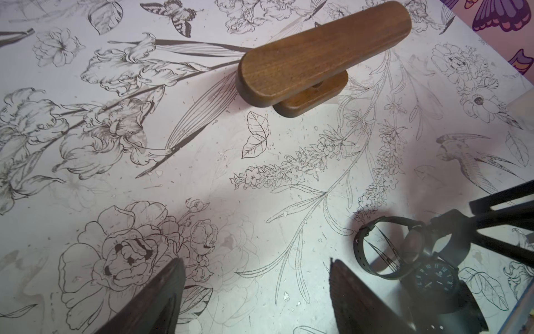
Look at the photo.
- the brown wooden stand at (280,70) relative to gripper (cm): right: 2, then up: 8, then forward: 13
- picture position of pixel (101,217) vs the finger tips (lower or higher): higher
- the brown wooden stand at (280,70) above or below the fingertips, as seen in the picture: above
